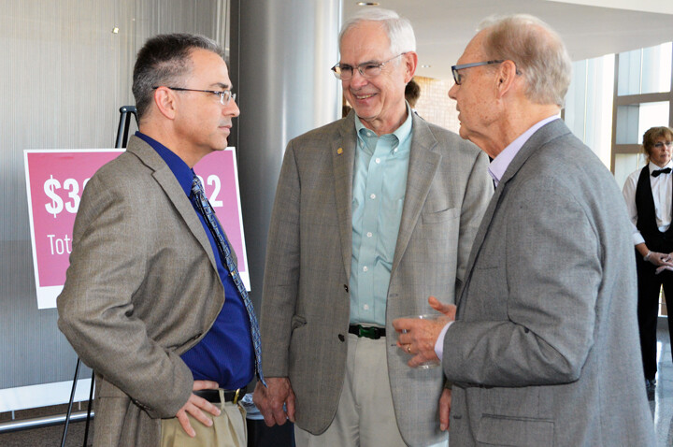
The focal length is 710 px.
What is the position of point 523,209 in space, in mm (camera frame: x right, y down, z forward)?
(371, -27, 1406)

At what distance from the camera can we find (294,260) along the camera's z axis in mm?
2293

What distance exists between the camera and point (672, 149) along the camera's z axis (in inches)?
242

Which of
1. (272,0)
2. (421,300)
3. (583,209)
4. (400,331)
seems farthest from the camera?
(272,0)

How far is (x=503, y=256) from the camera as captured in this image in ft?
4.85

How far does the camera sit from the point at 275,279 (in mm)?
2279

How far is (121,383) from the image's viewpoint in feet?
5.19

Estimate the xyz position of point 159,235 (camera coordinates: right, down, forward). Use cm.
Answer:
(-42, 3, 167)

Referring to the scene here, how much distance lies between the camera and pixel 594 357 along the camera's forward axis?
1.42m

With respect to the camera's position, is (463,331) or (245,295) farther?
(245,295)

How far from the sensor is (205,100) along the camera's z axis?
192cm

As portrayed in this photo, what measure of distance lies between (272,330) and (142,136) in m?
0.76

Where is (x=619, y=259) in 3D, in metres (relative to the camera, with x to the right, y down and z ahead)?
(0.57, 0.07, 1.42)

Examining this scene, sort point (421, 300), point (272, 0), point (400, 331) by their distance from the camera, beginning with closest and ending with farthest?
1. point (400, 331)
2. point (421, 300)
3. point (272, 0)

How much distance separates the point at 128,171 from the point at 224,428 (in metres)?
0.69

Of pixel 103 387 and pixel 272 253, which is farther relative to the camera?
pixel 272 253

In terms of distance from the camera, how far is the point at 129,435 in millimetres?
1674

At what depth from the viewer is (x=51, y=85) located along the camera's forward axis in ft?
15.2

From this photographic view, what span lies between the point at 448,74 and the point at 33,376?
30.6 ft

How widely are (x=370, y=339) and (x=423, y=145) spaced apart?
24.5 inches

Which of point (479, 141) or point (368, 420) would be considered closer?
point (479, 141)

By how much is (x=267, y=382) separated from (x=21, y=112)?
3.16m

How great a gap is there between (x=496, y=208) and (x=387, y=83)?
0.82 m
